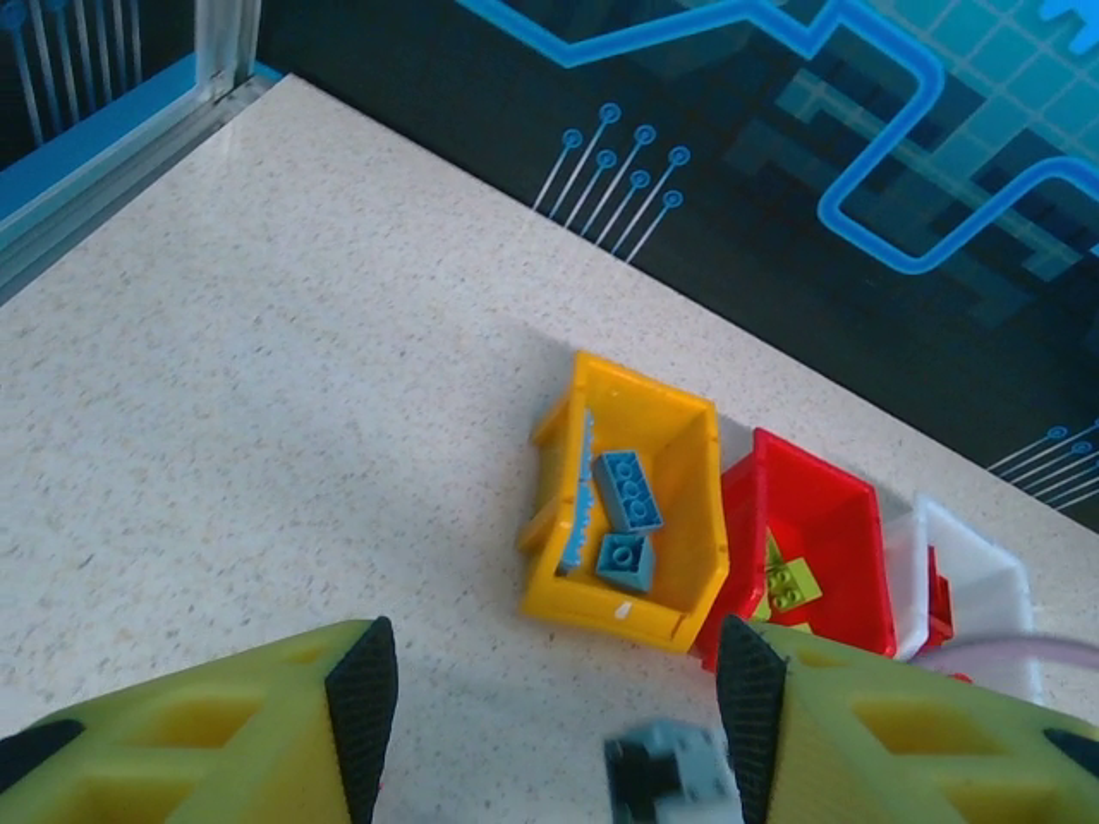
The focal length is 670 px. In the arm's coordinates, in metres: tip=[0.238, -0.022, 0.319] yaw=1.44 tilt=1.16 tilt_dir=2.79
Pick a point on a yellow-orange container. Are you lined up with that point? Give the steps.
Yellow-orange container: pixel (643, 416)
Going straight down, the gripper lands at: (272, 821)
Offset right in the picture ≈ 0.199 m
Offset up in the picture ≈ 0.273 m
Picture right, in the arm's axes = (cos(yaw), sin(yaw)) = (cos(1.44), sin(1.44)) = (0.130, 0.991)
Picture up, in the arm's axes = (-sin(yaw), cos(yaw)) = (-0.991, 0.130)
Move = offset right · picture right + offset up · picture up = 0.199 · (0.130, 0.991) + 0.273 · (-0.991, 0.130) = (-0.245, 0.233) m
New position = tip + move = (0.238, -0.022) + (-0.245, 0.233) = (-0.007, 0.211) m
Distance to move = √((-0.245)² + 0.233²) = 0.338 m
Lined up (within 0.02 m)? 0.338 ≥ 0.02, so no
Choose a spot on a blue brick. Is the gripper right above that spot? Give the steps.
Blue brick: pixel (620, 476)
Going straight down, the gripper lands at: (272, 821)
Offset right in the picture ≈ 0.191 m
Offset up in the picture ≈ 0.231 m
Picture right, in the arm's axes = (cos(yaw), sin(yaw)) = (cos(1.44), sin(1.44)) = (0.130, 0.991)
Picture up, in the arm's axes = (-sin(yaw), cos(yaw)) = (-0.991, 0.130)
Move = offset right · picture right + offset up · picture up = 0.191 · (0.130, 0.991) + 0.231 · (-0.991, 0.130) = (-0.204, 0.219) m
New position = tip + move = (0.238, -0.022) + (-0.204, 0.219) = (0.034, 0.197) m
Distance to move = √((-0.204)² + 0.219²) = 0.299 m
Lined up (within 0.02 m)? 0.299 ≥ 0.02, so no
